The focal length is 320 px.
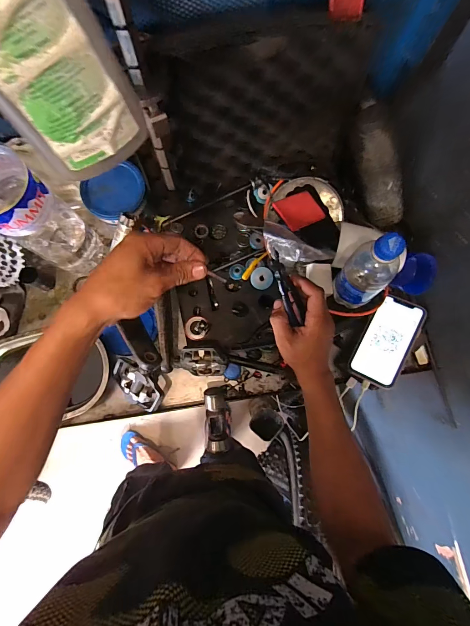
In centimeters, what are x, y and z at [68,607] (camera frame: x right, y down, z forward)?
(-13.0, 23.1, 25.0)

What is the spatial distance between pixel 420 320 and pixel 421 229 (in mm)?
148

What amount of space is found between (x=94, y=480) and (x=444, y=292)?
130.2cm

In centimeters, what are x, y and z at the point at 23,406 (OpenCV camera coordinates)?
(-19.0, 8.5, 28.6)

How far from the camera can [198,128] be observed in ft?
1.48

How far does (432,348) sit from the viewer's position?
0.54 meters

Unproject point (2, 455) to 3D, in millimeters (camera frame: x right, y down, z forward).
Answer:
(-204, 125, 278)

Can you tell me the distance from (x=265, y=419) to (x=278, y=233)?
70.7 cm

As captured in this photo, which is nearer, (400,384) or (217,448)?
(217,448)

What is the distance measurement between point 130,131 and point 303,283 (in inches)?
12.96

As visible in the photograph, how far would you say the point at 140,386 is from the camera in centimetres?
51.3

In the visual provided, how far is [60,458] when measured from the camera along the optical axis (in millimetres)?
1202

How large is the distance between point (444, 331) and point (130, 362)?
1.669 feet

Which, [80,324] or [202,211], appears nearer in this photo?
[80,324]

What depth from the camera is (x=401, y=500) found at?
744 mm

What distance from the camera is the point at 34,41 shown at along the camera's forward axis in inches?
4.14

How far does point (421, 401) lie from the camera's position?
0.60 m

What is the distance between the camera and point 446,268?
486 millimetres

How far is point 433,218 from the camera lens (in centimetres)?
49.1

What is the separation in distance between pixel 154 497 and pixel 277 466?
73.3 centimetres

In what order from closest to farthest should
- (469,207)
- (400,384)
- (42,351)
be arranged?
(42,351) < (469,207) < (400,384)

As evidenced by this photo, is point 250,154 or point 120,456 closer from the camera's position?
point 250,154

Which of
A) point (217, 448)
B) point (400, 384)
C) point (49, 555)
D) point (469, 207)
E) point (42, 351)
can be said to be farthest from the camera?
point (49, 555)
